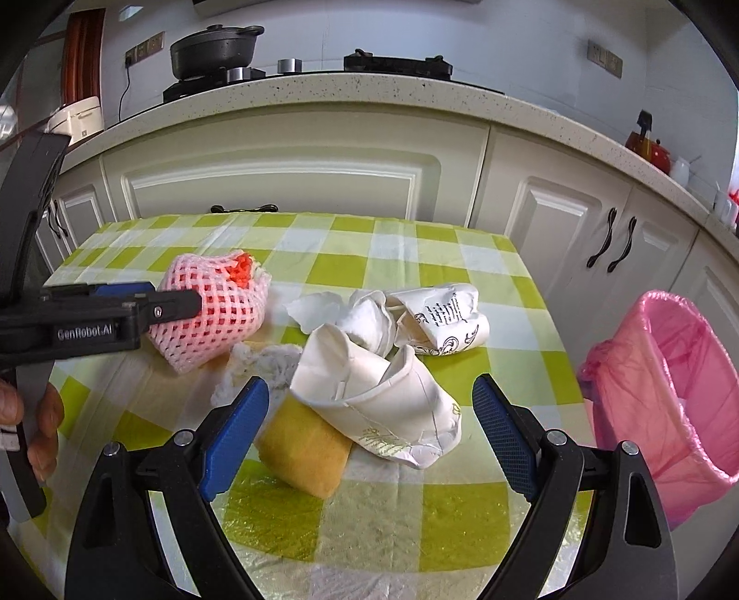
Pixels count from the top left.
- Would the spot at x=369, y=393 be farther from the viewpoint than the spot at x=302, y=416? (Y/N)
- N
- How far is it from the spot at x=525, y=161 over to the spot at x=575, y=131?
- approximately 9.4 centimeters
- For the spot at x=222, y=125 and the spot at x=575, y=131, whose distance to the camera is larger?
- the spot at x=222, y=125
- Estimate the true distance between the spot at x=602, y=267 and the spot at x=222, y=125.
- approximately 71.3 centimeters
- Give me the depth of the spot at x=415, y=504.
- approximately 13.4 centimeters
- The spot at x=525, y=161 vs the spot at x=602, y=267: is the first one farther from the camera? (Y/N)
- N
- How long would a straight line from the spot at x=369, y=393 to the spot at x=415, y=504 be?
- approximately 9.6 centimeters
